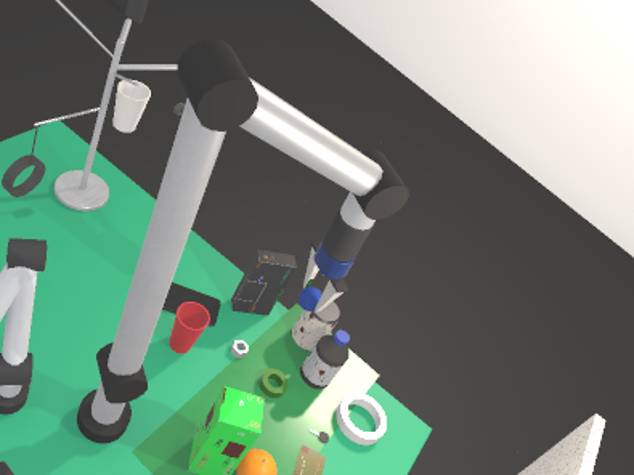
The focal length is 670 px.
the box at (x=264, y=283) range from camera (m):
1.47
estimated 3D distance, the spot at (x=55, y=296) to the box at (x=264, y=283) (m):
0.44
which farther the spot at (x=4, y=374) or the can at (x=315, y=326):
can at (x=315, y=326)
